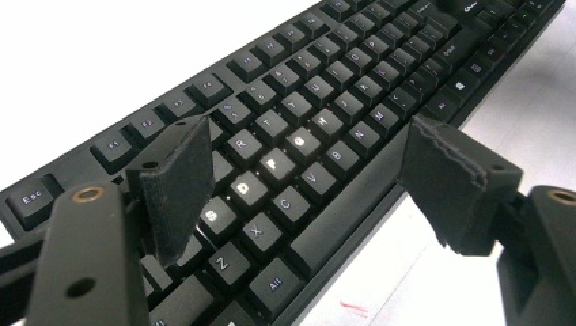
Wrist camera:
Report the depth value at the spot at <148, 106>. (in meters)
0.155 m
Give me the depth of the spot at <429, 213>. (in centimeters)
9.2 cm
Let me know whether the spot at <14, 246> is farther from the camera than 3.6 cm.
yep
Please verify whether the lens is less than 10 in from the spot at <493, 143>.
yep
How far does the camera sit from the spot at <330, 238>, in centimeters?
13.3 cm
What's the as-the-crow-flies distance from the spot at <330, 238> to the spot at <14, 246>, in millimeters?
106 mm
